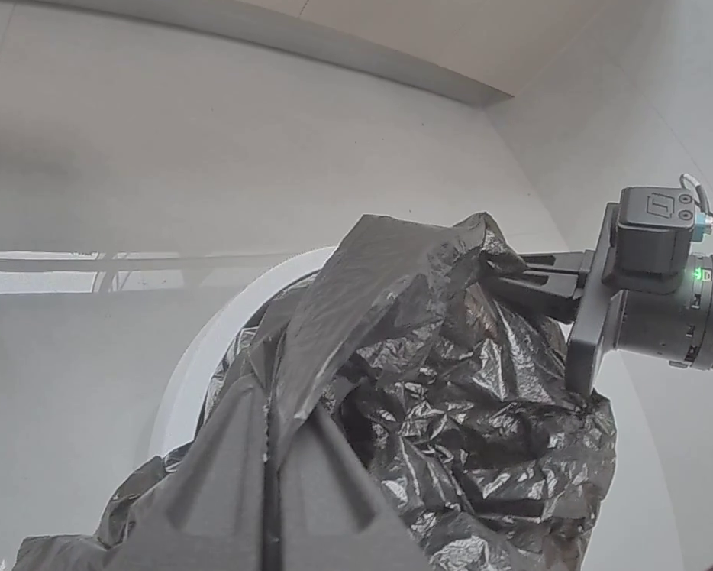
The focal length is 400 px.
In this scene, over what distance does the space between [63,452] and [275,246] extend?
0.33 m

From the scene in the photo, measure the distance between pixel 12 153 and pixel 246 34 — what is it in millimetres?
494

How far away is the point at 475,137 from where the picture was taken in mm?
1046

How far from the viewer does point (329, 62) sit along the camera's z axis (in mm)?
780

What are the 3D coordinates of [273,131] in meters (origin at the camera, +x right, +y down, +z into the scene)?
(-0.128, -0.242, 0.585)

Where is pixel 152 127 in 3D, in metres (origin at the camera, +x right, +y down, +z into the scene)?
(-0.270, -0.204, 0.448)

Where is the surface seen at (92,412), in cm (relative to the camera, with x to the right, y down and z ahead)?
(-22.6, 12.8, 30.8)

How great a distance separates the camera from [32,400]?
0.28 meters

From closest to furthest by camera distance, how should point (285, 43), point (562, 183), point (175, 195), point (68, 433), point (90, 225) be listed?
point (68, 433) < point (90, 225) < point (175, 195) < point (285, 43) < point (562, 183)

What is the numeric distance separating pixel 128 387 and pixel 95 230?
17.1 cm

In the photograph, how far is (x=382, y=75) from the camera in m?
0.88

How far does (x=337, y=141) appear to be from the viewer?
0.67 meters

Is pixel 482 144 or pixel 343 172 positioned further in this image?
pixel 482 144

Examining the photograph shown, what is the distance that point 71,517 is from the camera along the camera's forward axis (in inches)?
10.49

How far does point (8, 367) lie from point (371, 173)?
1.986 ft

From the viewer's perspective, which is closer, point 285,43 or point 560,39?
point 285,43

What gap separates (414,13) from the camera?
0.67 metres

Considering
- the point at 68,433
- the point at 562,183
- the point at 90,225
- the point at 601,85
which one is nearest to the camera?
the point at 68,433

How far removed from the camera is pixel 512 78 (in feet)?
3.31

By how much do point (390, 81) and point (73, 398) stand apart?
931 millimetres

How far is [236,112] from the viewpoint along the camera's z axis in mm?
552

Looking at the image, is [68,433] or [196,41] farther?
[196,41]

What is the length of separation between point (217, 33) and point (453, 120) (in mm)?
673
